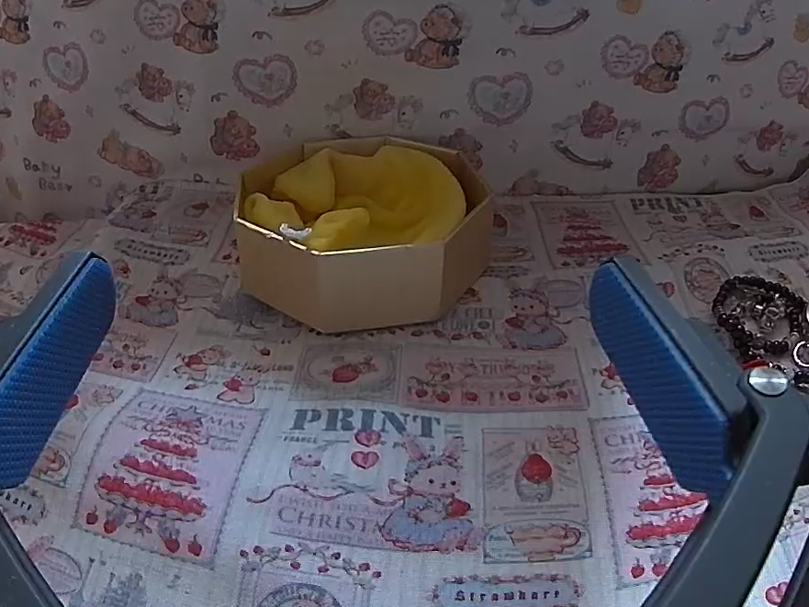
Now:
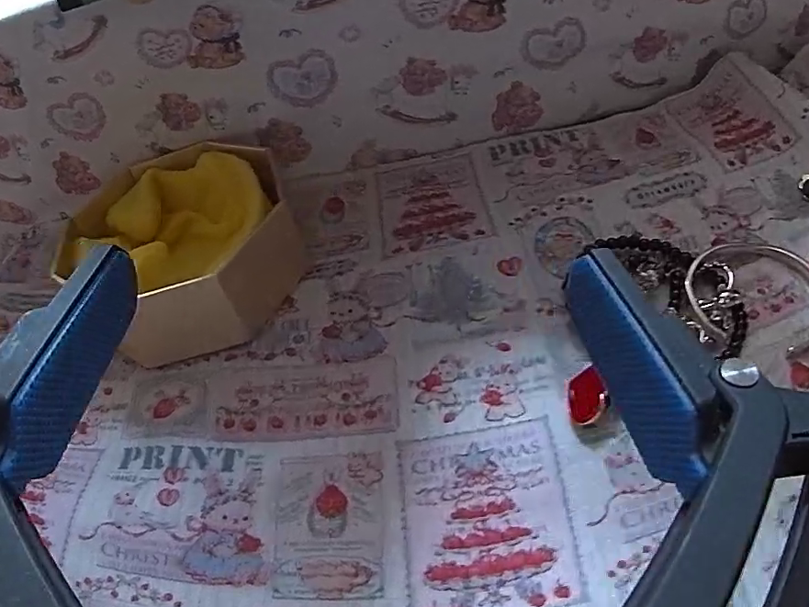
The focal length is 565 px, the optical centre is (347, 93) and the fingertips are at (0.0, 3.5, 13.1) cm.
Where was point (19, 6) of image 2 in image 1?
out of view
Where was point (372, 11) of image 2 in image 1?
[579, 51]
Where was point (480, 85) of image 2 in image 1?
[639, 141]
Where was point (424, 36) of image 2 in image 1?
[611, 85]
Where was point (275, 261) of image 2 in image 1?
[474, 251]
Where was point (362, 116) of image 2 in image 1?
[537, 145]
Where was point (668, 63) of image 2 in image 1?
[777, 157]
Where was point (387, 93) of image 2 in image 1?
[565, 129]
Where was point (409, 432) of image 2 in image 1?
[598, 411]
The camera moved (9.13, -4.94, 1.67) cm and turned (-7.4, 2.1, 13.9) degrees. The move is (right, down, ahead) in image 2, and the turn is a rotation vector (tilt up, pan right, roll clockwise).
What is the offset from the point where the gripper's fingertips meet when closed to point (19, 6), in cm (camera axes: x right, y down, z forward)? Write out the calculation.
Match in image 1: out of view, so can't triangulate
Depth by eye ≈ 27.6 cm
Right of the camera ≈ -18.4 cm
Down from the camera ≈ -4.9 cm
From the fingertips = (right, down, depth) - fingertips = (-18.4, -4.9, 27.6) - (0.0, 3.5, 13.1) = (-18.4, -8.4, 14.5) cm
Between the fingers? no
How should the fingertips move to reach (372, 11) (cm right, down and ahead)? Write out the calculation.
Match in image 1: (579, 51)
Lens distortion: too large to triangulate
Depth by eye ≈ 27.3 cm
Right of the camera = (x - centre x) * depth / focal length = (372 - 347) * 27.3 / 565 = 1.2 cm
Down from the camera = (y - centre y) * depth / focal length = (11 - 93) * 27.3 / 565 = -4.0 cm
From the fingertips = (right, down, depth) - fingertips = (1.2, -4.0, 27.3) - (0.0, 3.5, 13.1) = (1.2, -7.5, 14.2) cm
Between the fingers? no
